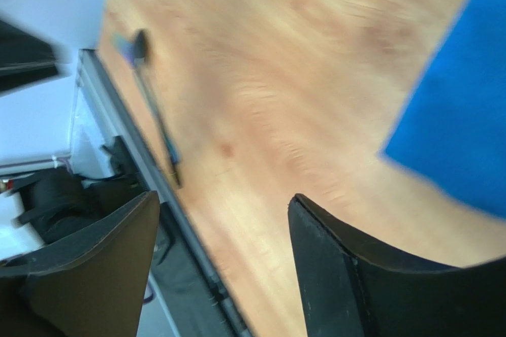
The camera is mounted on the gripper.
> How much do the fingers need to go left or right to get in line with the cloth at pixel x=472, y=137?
Right 0.107 metres
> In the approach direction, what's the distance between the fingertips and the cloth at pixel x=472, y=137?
Around 0.014 metres
